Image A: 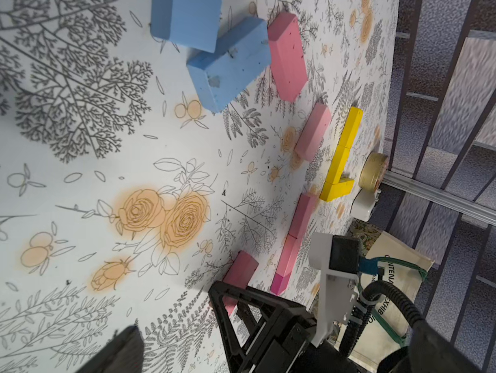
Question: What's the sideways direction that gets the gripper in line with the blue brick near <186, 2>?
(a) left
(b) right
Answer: (a)

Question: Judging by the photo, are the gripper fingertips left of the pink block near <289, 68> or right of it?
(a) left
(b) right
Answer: (a)

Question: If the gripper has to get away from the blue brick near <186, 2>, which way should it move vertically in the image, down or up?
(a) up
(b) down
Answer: (b)

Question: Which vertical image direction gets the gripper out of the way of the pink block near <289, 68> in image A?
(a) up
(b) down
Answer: (b)

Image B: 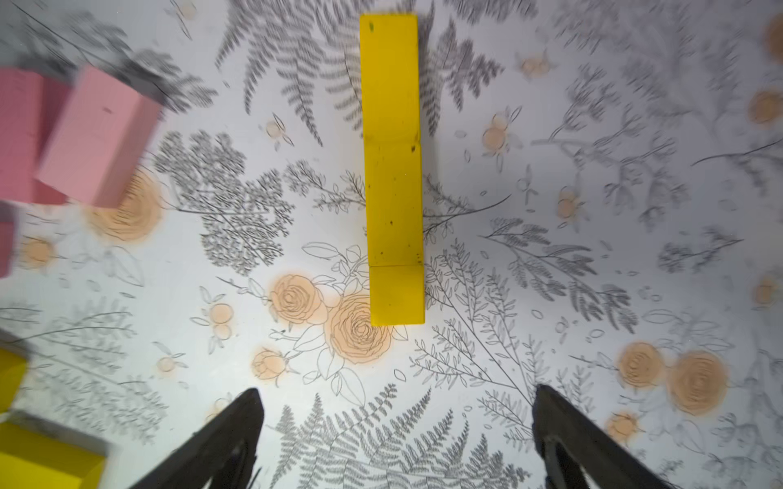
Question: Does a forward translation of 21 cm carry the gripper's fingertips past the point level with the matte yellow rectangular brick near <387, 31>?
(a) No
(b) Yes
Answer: (b)

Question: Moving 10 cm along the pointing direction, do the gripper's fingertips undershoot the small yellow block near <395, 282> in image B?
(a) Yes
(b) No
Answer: (b)

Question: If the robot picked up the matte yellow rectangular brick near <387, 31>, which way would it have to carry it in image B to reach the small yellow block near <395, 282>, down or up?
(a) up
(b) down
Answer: (b)

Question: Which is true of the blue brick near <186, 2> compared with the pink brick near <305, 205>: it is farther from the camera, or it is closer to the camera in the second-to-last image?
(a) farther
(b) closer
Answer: (b)

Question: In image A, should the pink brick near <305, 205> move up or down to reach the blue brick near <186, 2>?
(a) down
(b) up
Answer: (b)

